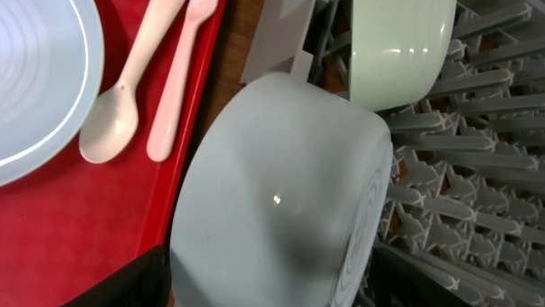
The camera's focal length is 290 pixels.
Operator: From the camera's point of view, how much farther is the point at (310, 41) than the point at (272, 230), in inches?
Robot: roughly 6.7 inches
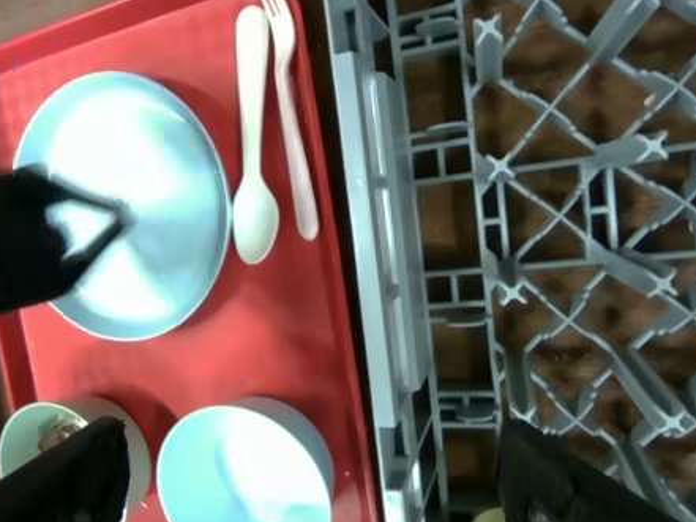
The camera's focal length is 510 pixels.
Operator: From the camera's point of view, how much farther is the point at (308, 267) than the point at (505, 11), in inches?
Robot: roughly 2.0 inches
